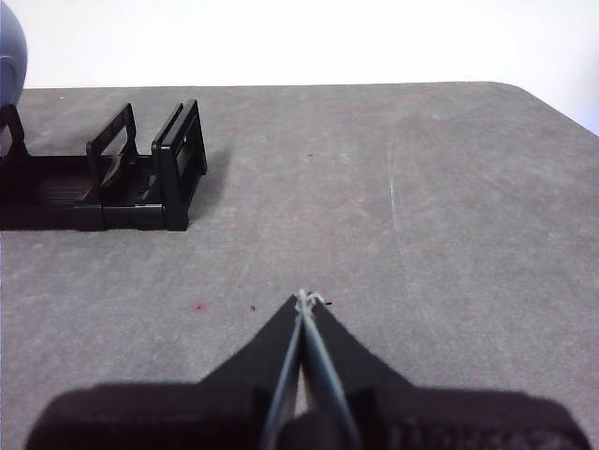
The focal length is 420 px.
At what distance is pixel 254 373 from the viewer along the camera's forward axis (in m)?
0.082

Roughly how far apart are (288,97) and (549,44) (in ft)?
1.490

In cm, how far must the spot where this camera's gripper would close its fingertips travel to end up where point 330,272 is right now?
19.2

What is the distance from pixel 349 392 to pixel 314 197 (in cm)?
34.9

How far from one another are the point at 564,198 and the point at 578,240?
7.5cm

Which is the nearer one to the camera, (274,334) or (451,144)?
(274,334)

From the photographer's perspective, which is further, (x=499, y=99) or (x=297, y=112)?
(x=499, y=99)

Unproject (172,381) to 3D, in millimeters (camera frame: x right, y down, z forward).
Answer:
(-77, 91, 244)

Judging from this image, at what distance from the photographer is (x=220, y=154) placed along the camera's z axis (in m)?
0.502

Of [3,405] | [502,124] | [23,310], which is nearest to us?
[3,405]

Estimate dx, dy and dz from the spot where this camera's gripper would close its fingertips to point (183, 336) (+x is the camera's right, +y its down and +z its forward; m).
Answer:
(-0.079, 0.046, 0.137)

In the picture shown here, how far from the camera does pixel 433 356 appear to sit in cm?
26.0

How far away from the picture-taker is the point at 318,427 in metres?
0.079

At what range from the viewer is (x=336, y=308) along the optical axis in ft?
0.958

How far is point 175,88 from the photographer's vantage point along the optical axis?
0.713m

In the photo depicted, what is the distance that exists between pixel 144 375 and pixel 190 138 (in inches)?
9.32

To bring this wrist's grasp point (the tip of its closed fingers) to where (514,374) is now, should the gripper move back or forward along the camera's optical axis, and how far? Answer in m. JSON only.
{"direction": "forward", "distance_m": 0.116}

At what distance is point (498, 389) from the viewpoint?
9.50 inches

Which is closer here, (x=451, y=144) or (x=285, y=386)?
(x=285, y=386)

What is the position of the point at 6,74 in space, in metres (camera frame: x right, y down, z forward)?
(-0.273, -0.135, 0.382)

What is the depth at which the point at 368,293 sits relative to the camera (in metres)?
0.305

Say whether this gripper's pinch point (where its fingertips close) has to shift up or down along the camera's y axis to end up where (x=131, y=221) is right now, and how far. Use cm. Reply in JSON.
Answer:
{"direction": "up", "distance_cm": 2.8}

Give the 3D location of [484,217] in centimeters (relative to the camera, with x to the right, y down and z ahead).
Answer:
(16.3, -0.5, 38.9)

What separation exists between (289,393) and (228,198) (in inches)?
12.94

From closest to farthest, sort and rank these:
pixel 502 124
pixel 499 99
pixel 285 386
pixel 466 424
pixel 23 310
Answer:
pixel 466 424 < pixel 285 386 < pixel 23 310 < pixel 502 124 < pixel 499 99

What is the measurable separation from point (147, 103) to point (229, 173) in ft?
0.913

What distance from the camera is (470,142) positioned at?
1.751ft
